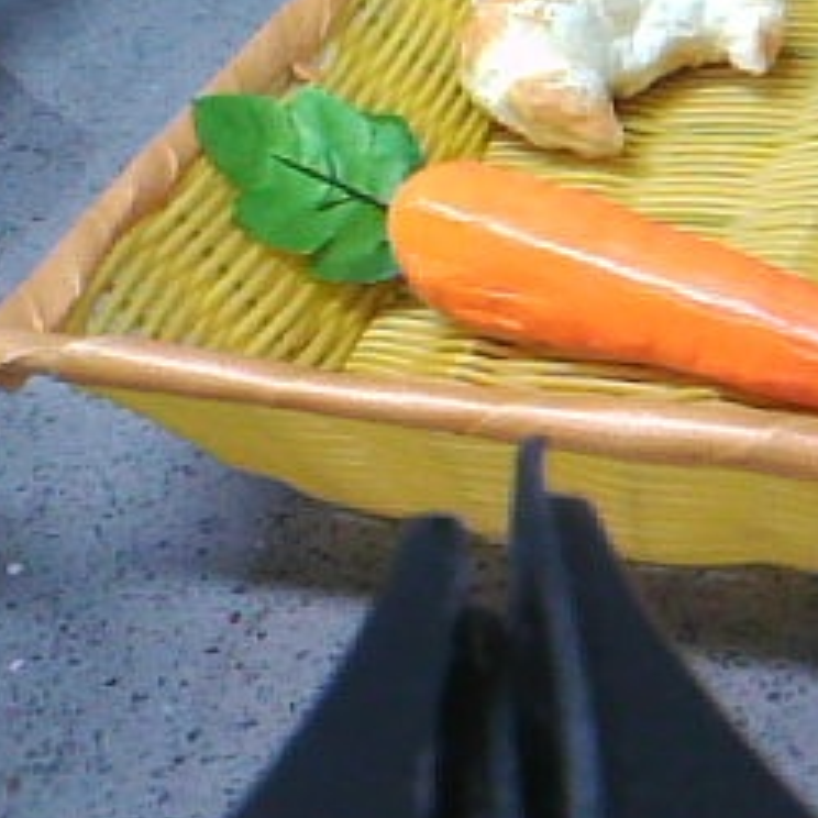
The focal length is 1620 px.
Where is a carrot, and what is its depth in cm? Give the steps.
Location: (535, 262)
Edge pixels: (645, 366), (683, 232)
Size in the image = √((683 - 645)² + (366 - 232)²) = 139 px
True size ≈ 3.2 cm
Distance from the camera = focal length · true size / size in the image = 1620 · 3.2 / 139 = 37.3 cm
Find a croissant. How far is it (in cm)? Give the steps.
Location: (595, 4)
Edge pixels: (467, 29), (780, 39)
Size in the image = √((780 - 467)² + (39 - 29)²) = 313 px
True size ≈ 9.2 cm
Distance from the camera = focal length · true size / size in the image = 1620 · 9.2 / 313 = 47.6 cm
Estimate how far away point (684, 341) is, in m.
0.36
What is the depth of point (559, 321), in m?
0.38
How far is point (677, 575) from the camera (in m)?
0.34
